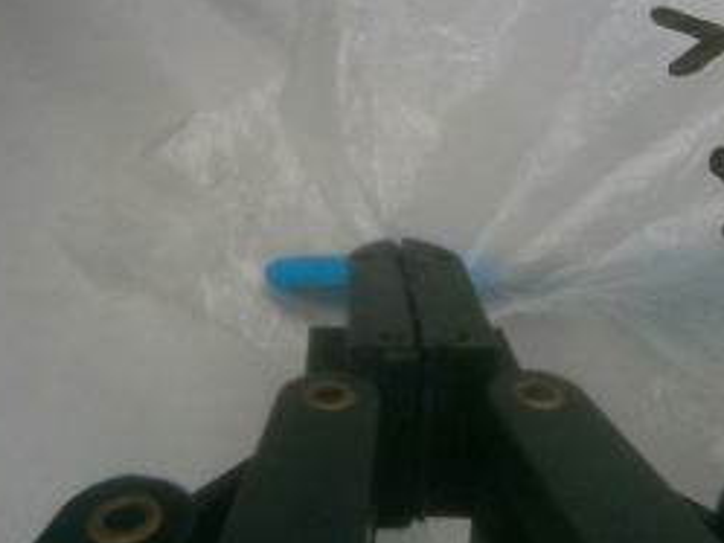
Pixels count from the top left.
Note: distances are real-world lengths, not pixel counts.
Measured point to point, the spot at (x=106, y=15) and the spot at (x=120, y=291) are 9.5 centimeters apart.
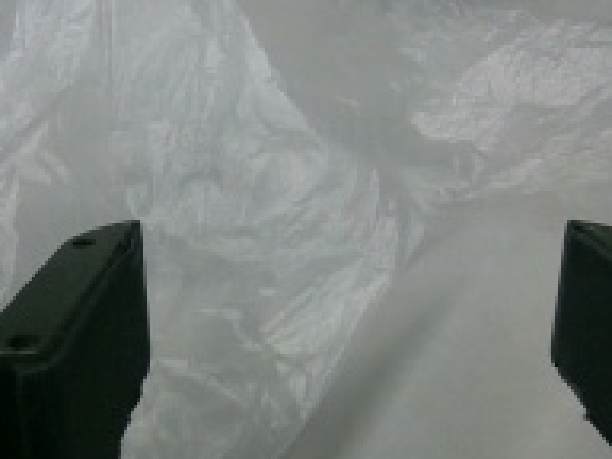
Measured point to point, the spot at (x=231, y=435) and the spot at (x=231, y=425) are 0.2 centimeters apart.
